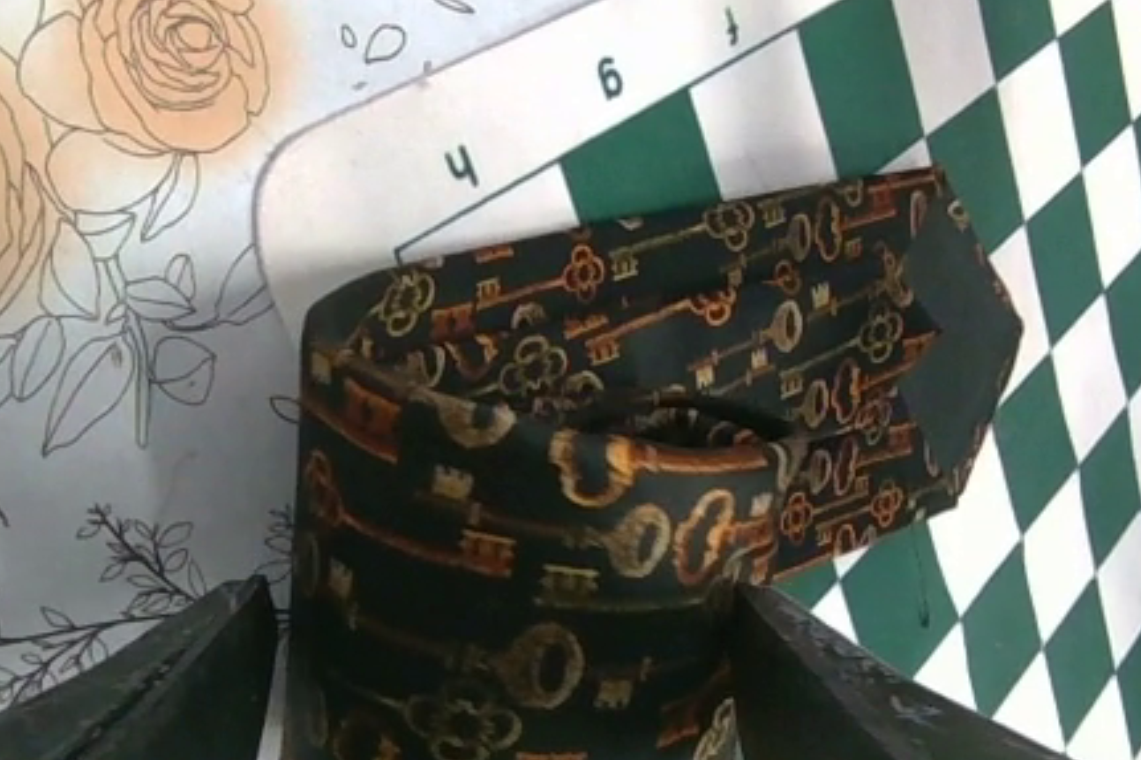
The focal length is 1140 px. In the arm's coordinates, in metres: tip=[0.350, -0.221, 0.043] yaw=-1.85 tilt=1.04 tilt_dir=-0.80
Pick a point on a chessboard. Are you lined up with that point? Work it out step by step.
Chessboard: pixel (933, 25)
Where the gripper would land if lowered straight down: (497, 610)
Error right in the image ≈ 0.152 m
Error up in the image ≈ 0.120 m
Image right, in the arm's axes = (cos(yaw), sin(yaw)) = (cos(-1.85), sin(-1.85)) = (-0.276, -0.961)
Image up, in the arm's axes = (-sin(yaw), cos(yaw)) = (0.961, -0.276)
Move = error right * image right + error up * image up = 0.152 * (-0.276, -0.961) + 0.120 * (0.961, -0.276) = (0.073, -0.179) m
Goal = tip + move = (0.350, -0.221) + (0.073, -0.179) = (0.423, -0.400) m
Distance to move = sqrt(0.073^2 + (-0.179)^2) = 0.193 m
Lined up (within 0.02 m)? 0.193 >= 0.02, so no
